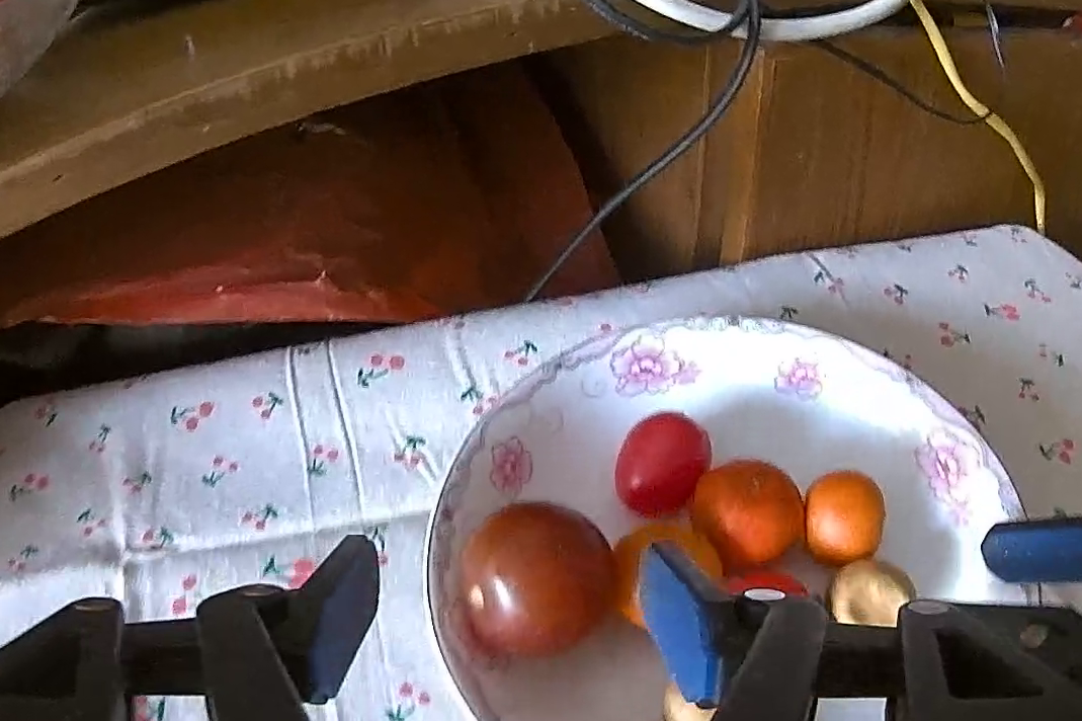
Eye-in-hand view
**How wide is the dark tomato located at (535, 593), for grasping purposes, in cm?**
4.1 cm.

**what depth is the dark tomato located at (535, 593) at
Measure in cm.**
18.4 cm.

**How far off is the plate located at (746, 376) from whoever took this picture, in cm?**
26.3 cm.

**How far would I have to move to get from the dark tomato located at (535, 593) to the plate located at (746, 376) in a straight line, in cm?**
12.5 cm.

